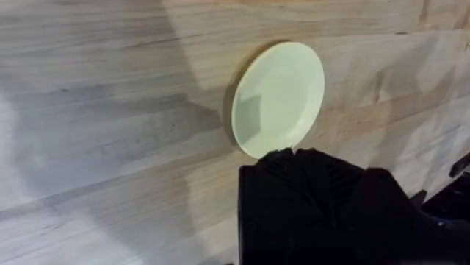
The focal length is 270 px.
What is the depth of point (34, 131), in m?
0.158
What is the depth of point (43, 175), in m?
0.171
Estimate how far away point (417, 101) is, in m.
0.448
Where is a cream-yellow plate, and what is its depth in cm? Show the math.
Pixel: (277, 99)
Edges: (255, 156), (300, 43)
Size in pixels = √((300 − 255)² + (156 − 43)²) = 122 px
True size ≈ 11.3 cm
Depth = focal length × true size / size in pixels = 270 × 11.3 / 122 = 25.0 cm
